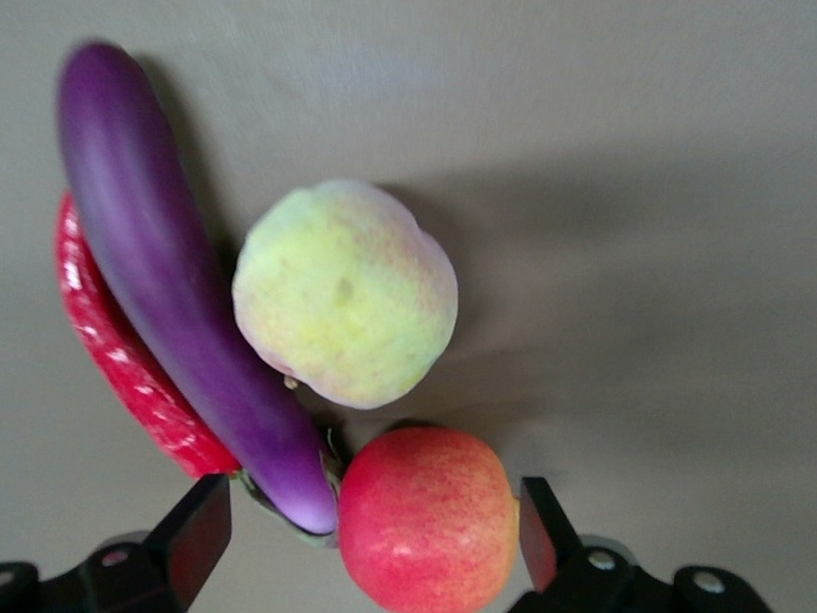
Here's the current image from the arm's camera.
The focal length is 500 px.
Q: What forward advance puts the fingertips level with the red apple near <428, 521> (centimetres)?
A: 1.7 centimetres
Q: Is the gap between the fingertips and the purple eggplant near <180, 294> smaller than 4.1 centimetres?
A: Nope
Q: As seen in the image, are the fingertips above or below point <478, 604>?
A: Above
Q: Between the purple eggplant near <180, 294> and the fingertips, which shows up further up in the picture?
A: The purple eggplant near <180, 294>
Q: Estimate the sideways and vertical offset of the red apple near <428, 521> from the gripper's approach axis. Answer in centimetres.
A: Right 1.7 centimetres; down 2.2 centimetres
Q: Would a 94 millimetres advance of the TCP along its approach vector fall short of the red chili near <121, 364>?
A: Nope
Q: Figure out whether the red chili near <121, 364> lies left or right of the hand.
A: Left
